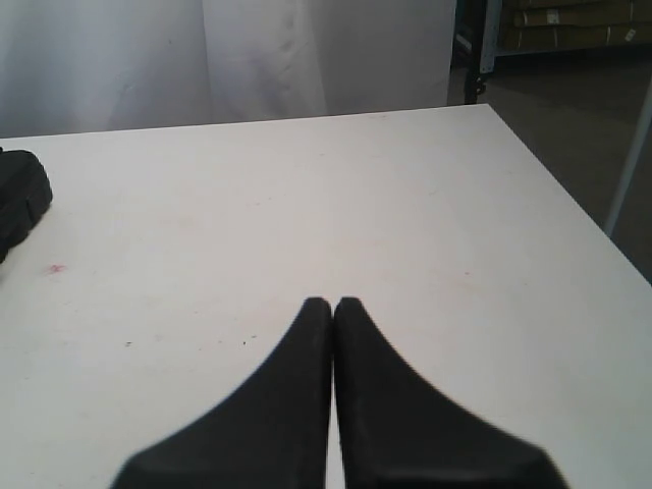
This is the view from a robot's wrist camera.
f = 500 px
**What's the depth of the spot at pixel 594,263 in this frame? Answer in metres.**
0.407 metres.

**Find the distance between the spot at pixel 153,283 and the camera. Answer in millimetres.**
412 millimetres.

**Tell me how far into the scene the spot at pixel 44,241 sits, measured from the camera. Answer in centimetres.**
46.7 centimetres.

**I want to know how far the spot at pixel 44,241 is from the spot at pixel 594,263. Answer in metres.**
0.479 metres.

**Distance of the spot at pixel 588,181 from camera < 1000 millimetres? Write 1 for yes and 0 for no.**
0

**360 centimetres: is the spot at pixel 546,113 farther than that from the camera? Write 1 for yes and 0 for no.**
0

